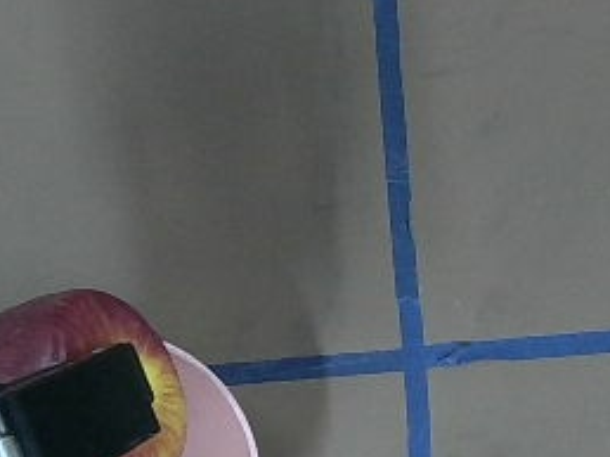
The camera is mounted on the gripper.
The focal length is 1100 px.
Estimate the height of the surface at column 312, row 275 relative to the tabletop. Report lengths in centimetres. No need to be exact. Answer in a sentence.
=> Its height is 0 centimetres.
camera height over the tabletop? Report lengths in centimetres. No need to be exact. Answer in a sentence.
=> It's 47 centimetres up.
